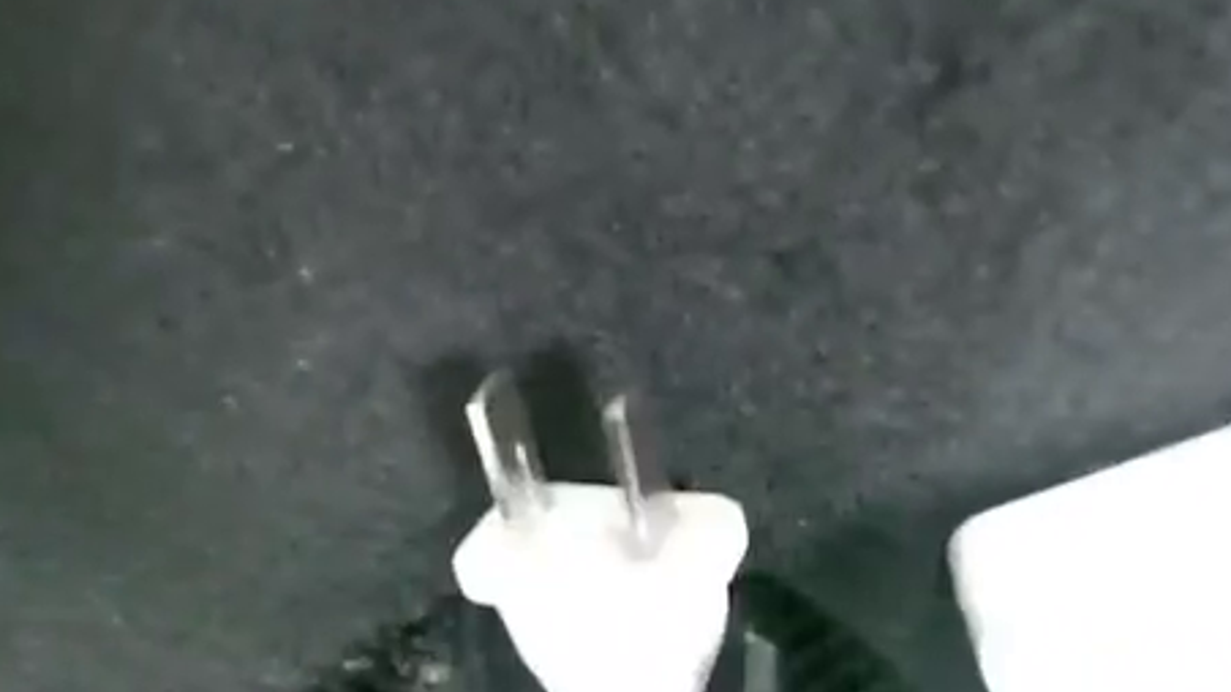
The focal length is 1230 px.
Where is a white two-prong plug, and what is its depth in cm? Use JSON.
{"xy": [608, 576], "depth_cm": 11.2}
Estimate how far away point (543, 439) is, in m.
0.115
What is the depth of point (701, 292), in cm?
10.8
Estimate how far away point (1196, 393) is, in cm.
10.9
